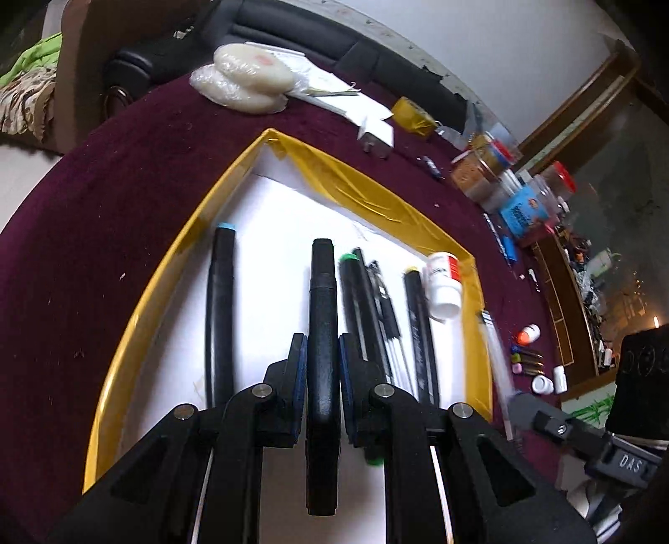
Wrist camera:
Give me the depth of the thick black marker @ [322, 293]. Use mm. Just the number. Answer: 125
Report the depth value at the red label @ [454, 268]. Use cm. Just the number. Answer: 21.0
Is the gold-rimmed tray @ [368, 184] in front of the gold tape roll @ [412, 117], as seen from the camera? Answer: Yes.
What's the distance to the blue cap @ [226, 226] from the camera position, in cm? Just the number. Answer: 14.3
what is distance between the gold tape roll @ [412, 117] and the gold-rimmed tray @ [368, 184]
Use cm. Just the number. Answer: 39.2
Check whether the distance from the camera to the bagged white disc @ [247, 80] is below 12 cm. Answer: No.
